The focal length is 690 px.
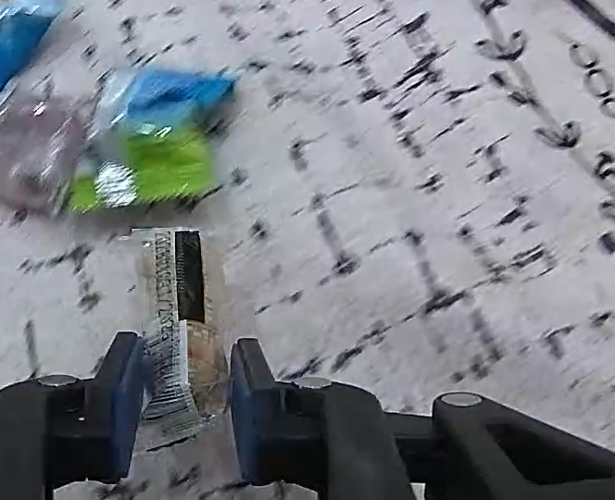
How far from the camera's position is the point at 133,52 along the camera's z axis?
25.7 cm

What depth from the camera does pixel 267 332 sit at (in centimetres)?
20.1

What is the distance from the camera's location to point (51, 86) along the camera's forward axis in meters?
0.27

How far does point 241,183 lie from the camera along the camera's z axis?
222 millimetres

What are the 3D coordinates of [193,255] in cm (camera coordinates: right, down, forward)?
(-2.6, 0.1, 15.6)

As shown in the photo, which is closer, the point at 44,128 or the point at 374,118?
the point at 44,128

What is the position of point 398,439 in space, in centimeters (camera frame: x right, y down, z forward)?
(1.3, 2.6, 9.1)

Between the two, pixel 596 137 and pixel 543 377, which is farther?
pixel 596 137

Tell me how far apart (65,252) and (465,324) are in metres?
0.13

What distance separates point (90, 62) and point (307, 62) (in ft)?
0.29

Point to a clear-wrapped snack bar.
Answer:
(181, 316)

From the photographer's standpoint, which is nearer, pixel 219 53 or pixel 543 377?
pixel 543 377

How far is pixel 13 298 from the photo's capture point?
0.21 metres

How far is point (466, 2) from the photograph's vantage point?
243mm

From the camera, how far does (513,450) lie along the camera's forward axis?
8.6 centimetres

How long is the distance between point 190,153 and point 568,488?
0.531 ft

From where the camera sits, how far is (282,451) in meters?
0.09

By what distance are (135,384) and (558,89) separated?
18.1cm
